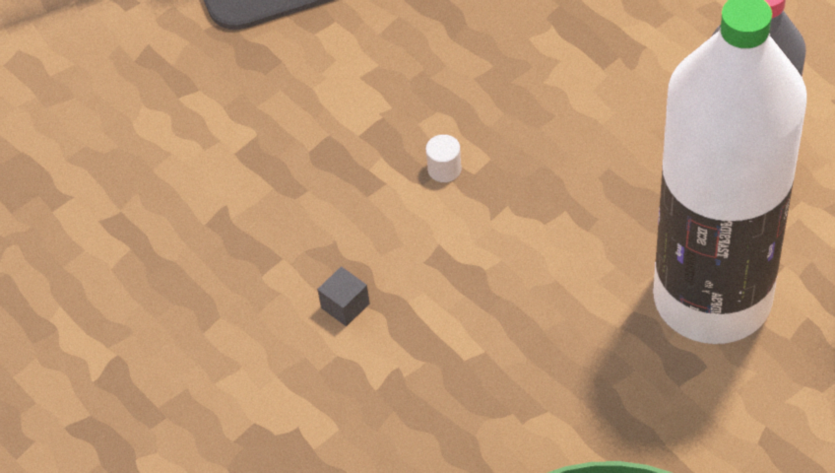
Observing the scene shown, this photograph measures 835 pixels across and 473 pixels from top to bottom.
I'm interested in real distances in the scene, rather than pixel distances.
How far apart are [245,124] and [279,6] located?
11.9 centimetres

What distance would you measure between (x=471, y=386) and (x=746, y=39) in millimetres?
358

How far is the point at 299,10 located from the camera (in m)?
1.587

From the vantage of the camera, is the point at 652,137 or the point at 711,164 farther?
the point at 652,137

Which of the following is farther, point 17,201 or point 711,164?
point 17,201

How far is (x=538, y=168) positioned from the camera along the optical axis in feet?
4.864

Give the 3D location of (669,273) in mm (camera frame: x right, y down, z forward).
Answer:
(178, 26, 1343)

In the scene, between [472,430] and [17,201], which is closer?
[472,430]

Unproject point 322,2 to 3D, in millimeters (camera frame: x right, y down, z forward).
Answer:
(-80, -196, 1590)

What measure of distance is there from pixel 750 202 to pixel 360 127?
38.7 centimetres

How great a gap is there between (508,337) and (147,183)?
32.0 cm

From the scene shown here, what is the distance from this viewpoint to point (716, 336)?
1.374m

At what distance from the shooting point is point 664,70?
5.021 ft

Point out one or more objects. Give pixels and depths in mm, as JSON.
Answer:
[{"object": "cube", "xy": [344, 296], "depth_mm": 1394}, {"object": "bottle", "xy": [727, 178], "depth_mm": 1218}]

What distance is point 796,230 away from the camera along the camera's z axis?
4.705ft

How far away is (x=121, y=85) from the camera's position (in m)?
1.557

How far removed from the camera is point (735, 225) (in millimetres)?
1259

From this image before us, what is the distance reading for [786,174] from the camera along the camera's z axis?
1.238m
